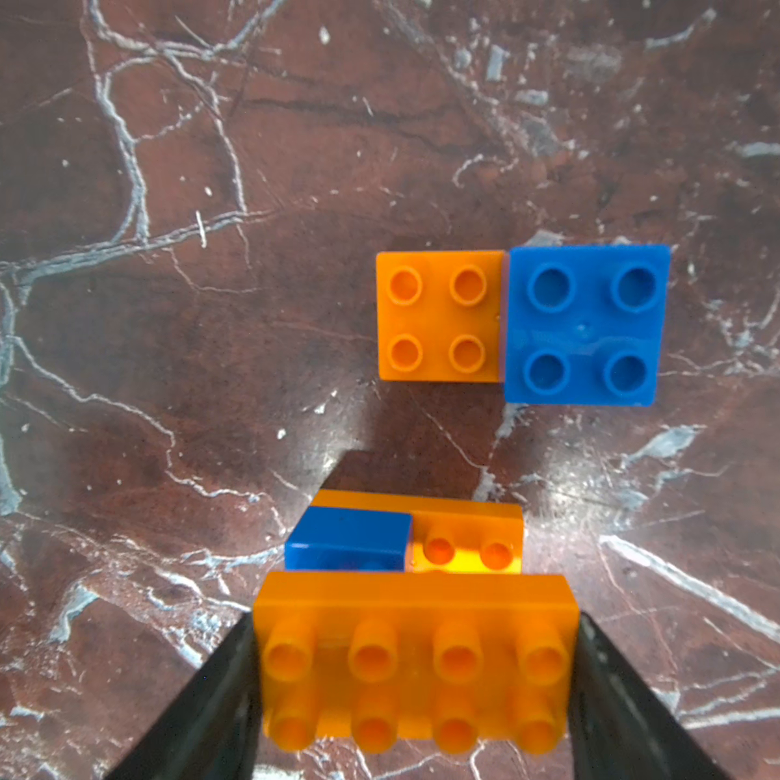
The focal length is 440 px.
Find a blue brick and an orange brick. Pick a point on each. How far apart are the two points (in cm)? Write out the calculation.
Blue brick: at (584, 296), depth ≈ 9.0 cm
Orange brick: at (393, 656), depth ≈ 8.2 cm
Difference across the image ≈ 7.5 cm
Depth difference = 9.0 − 8.2 = 0.8 cm
Straight-line distance = √(difference across the image² + depth difference²) = √(7.5² + 0.8²) = 7.5 cm
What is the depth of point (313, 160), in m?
0.120
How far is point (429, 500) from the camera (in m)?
0.135
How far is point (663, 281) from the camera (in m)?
0.088
